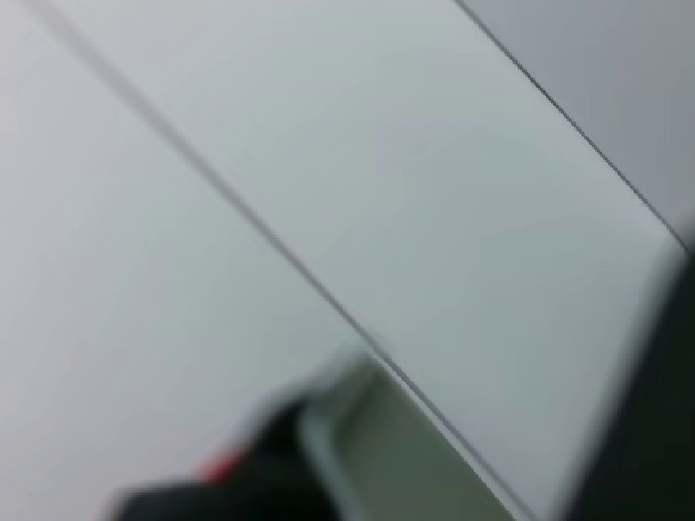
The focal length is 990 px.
Does the spot at pixel column 54, row 258 or the spot at pixel column 380, row 149 sit farther from the camera? Answer in JSON. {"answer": "spot at pixel column 380, row 149"}
Find the distance between the spot at pixel column 236, row 288 and the camera. Use centimeters. Answer in JSON. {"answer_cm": 57.0}
Please report the distance between the lens and the spot at pixel column 507, row 386. Use centimeters. Answer in JSON. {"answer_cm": 63.3}
